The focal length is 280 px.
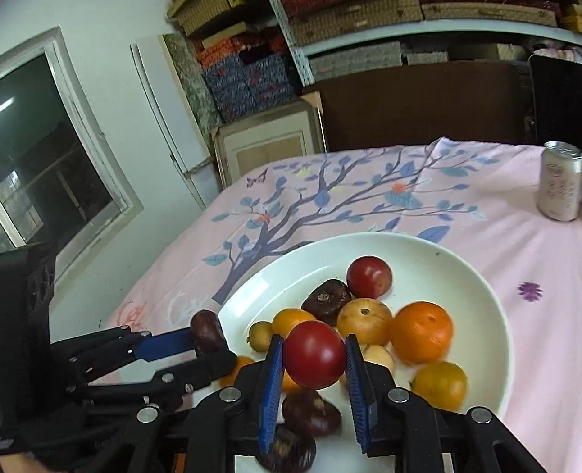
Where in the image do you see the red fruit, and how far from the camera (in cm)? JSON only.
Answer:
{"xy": [314, 354], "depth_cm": 10.3}

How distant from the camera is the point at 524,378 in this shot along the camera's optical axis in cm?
13.0

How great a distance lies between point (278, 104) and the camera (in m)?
1.22

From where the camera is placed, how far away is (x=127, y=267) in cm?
115.6

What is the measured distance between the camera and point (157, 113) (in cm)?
122.6

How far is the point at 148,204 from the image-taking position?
4.122ft

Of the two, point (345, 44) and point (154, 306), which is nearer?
point (154, 306)

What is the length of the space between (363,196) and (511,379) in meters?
0.34

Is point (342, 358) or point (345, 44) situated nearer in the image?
point (342, 358)

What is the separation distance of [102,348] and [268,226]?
1.053 ft

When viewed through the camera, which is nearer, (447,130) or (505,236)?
(505,236)

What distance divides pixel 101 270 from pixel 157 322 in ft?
3.21

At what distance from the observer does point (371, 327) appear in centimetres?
19.0

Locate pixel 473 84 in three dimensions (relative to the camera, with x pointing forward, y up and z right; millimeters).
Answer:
(739, 585, 634)

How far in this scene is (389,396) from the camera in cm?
7.0

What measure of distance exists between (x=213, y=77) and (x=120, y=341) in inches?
62.64

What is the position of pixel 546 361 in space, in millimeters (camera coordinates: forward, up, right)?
(129, -89, 197)

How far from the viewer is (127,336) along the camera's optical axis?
171mm
